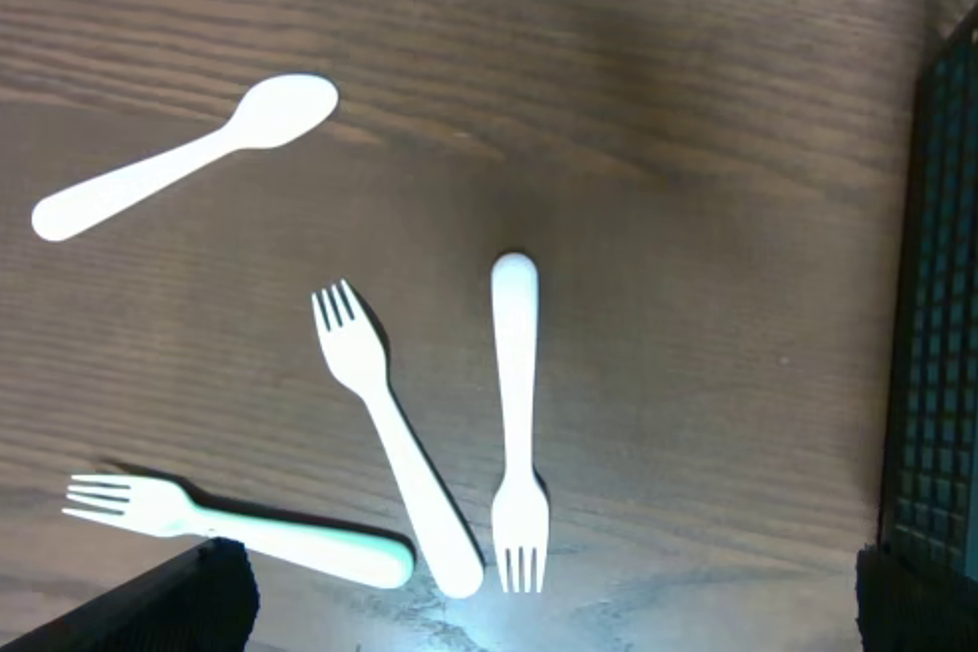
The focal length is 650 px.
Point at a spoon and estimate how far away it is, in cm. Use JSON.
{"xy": [287, 106], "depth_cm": 31.9}
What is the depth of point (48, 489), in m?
0.304
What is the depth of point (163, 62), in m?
0.323
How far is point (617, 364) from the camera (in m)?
0.312
